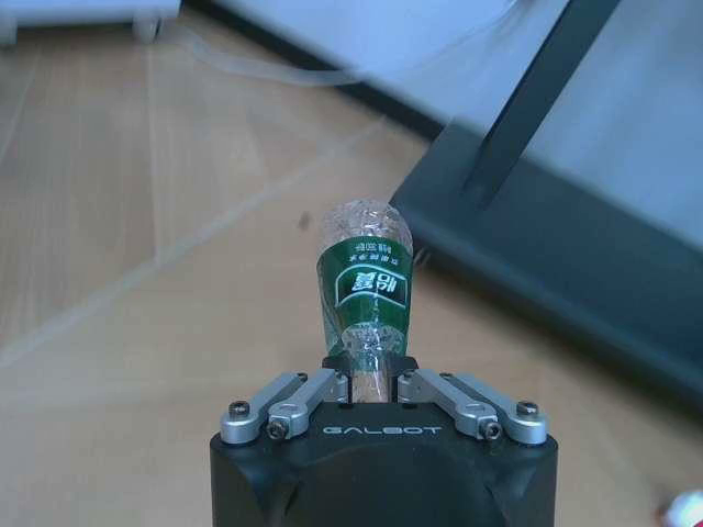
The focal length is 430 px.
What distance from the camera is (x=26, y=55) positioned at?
588 millimetres

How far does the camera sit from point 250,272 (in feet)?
1.460

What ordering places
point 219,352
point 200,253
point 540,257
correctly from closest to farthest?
point 219,352
point 200,253
point 540,257

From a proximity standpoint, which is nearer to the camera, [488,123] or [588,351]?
[588,351]

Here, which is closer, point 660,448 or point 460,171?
point 660,448

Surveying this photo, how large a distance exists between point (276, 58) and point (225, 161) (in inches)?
17.51

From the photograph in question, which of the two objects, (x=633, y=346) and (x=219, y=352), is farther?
(x=633, y=346)

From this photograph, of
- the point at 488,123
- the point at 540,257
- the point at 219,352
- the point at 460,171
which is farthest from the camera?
the point at 488,123

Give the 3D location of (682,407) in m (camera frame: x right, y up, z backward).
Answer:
(0.424, -0.179, -0.533)

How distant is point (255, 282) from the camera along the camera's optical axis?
437 mm

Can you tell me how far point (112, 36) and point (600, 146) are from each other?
865mm

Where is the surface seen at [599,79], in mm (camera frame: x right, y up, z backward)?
(424, 311, -709)

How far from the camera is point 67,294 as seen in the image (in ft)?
1.163

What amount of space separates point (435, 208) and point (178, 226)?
288mm

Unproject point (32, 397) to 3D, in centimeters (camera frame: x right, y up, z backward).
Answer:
(-21.3, -9.0, -29.1)

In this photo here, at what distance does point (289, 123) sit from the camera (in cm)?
73.0

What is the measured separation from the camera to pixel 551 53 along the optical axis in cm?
46.6

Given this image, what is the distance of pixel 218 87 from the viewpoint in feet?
2.421

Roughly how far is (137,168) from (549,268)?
495 mm

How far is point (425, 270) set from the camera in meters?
0.552

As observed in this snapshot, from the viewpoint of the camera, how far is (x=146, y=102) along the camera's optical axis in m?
0.614

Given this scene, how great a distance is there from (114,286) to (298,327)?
0.548 feet

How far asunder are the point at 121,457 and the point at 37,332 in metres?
0.121
